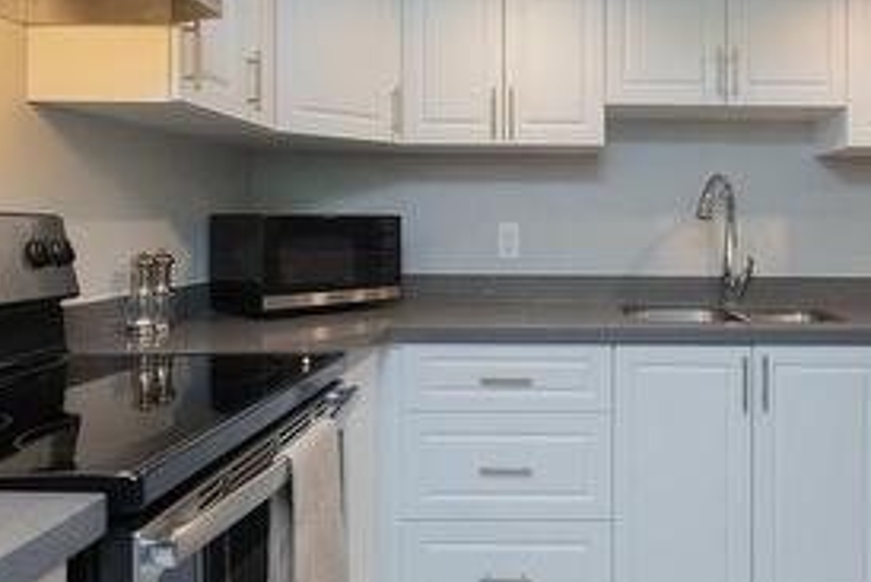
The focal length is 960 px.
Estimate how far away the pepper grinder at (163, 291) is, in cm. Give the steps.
Edge pixels: (164, 249), (164, 333)
True size ~ 19.8 cm
Size in the image = 333 - 249 = 84 px
Distance from the camera = focal length * true size / size in the image = 960 * 19.8 / 84 = 226.3 cm
